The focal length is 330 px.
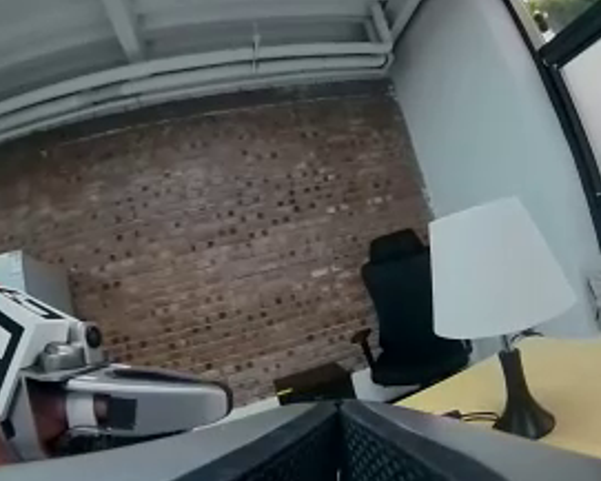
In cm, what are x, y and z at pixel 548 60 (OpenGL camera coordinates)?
(134.2, 100.1, -141.4)

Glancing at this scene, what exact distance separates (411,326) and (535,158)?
1186 mm

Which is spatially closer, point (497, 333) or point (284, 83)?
point (497, 333)

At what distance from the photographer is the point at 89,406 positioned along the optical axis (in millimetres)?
188

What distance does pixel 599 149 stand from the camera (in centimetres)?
130.7

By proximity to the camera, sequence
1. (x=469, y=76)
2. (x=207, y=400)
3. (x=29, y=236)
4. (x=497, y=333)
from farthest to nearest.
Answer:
1. (x=29, y=236)
2. (x=469, y=76)
3. (x=497, y=333)
4. (x=207, y=400)

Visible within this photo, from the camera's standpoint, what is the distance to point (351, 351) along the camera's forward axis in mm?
2235

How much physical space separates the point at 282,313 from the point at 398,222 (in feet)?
3.541

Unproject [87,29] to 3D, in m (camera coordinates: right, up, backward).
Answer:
(-1.427, 1.360, -1.825)

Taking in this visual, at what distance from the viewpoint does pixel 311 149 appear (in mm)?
2442

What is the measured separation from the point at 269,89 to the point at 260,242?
47.32 inches

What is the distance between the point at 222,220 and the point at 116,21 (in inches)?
55.04

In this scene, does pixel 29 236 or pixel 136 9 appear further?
pixel 29 236

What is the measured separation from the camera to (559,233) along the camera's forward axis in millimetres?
1395

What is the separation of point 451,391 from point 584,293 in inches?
48.26

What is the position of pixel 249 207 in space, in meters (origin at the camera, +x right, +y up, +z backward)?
(-0.353, 0.229, -2.305)

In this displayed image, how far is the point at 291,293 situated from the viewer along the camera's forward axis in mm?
2248

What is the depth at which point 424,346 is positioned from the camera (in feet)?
5.982

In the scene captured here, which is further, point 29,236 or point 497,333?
point 29,236

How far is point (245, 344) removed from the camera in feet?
7.062

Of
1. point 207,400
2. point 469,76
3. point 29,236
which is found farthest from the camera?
point 29,236

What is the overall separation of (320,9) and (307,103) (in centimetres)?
71.5

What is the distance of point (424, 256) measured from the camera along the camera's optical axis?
6.451 feet
